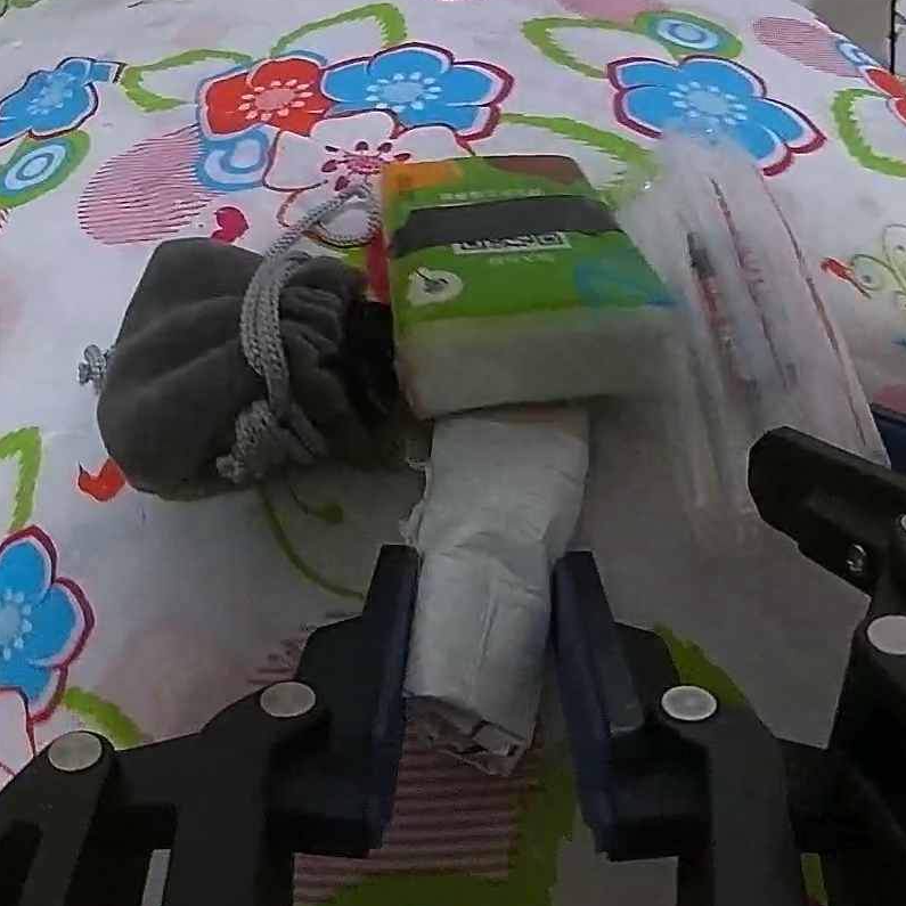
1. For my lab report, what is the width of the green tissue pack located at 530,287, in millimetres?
Somewhere near 52mm.
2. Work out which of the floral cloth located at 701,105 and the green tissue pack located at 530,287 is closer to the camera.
That would be the green tissue pack.
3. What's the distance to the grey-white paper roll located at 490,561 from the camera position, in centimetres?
11.2cm from the camera.
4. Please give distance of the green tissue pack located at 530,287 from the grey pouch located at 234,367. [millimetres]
That's roughly 56mm.
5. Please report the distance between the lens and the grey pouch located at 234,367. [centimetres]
12.2cm or so.
